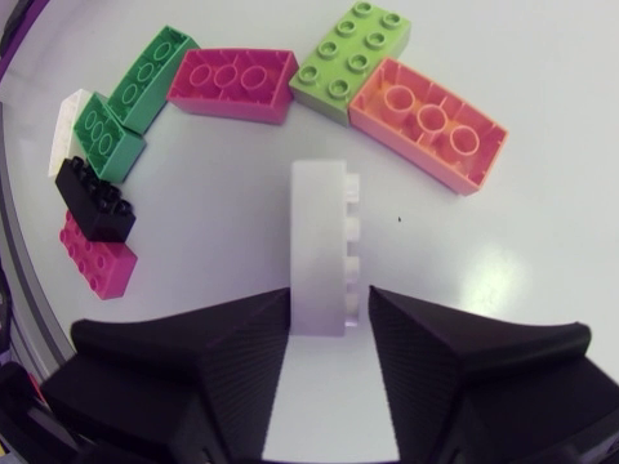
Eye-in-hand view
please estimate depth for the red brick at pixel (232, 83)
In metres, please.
0.121
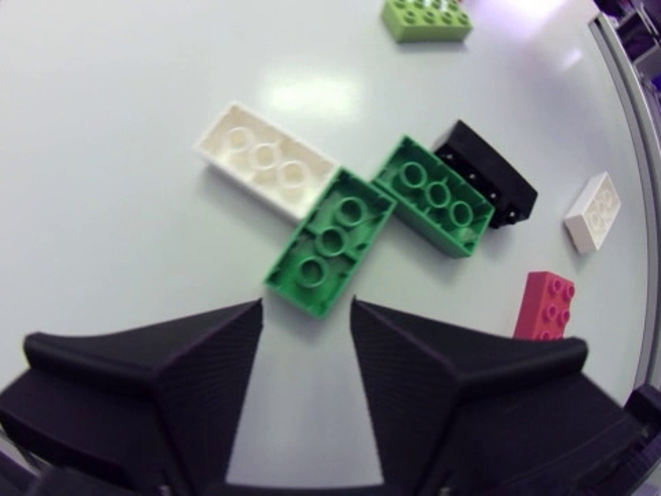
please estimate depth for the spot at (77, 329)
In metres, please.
0.134
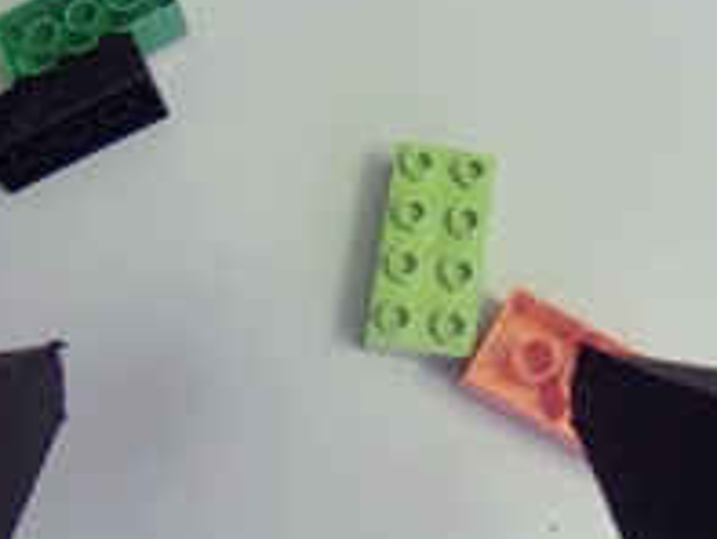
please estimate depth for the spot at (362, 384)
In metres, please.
0.252
